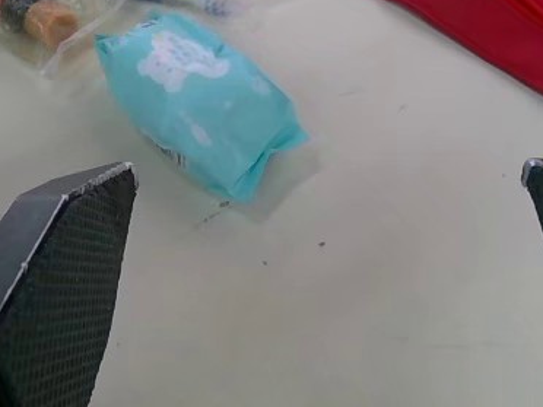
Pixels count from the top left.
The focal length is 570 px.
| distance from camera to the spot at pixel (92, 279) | 0.08 metres. |
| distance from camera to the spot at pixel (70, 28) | 0.26 metres. |
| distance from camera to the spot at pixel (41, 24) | 0.26 metres. |
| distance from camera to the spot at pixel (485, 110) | 0.24 metres. |
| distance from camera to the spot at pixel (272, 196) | 0.21 metres. |
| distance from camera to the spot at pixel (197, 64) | 0.21 metres. |
